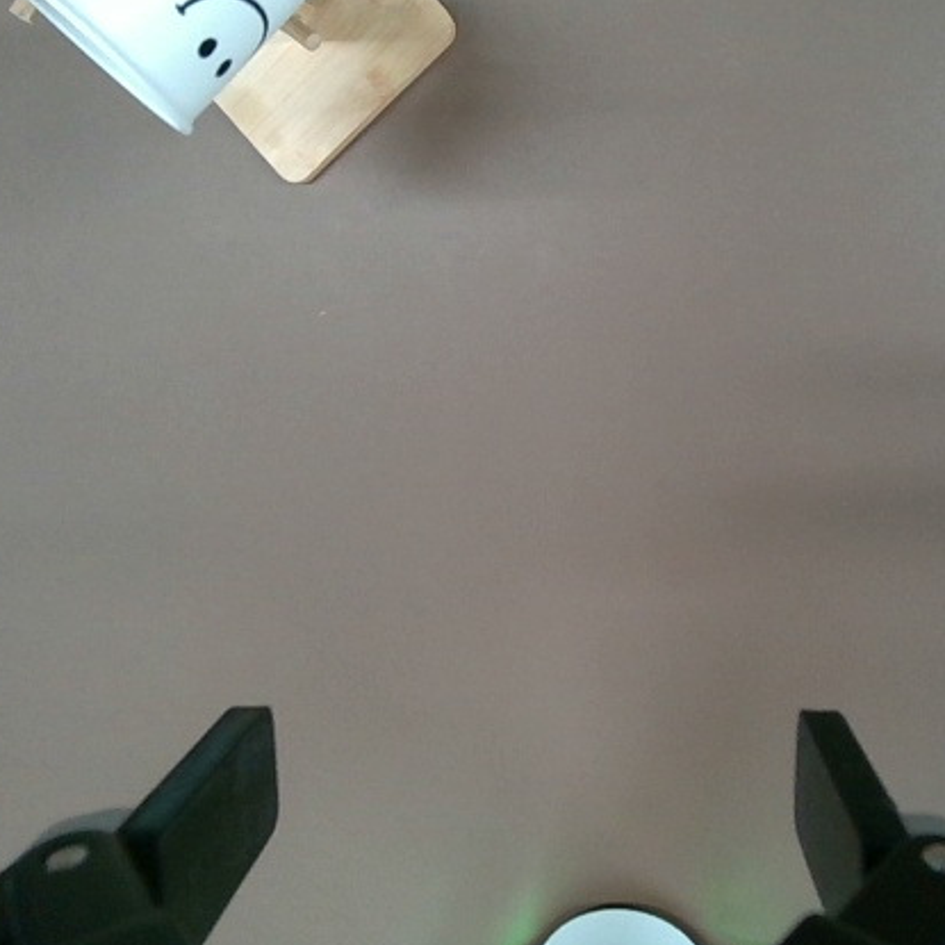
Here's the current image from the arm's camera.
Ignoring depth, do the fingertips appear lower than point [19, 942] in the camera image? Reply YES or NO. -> NO
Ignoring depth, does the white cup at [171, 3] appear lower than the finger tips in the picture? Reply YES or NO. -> NO
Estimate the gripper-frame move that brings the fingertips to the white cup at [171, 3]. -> 14.9 cm left, 20.6 cm up, 18.5 cm forward
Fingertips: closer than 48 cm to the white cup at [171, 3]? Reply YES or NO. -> YES
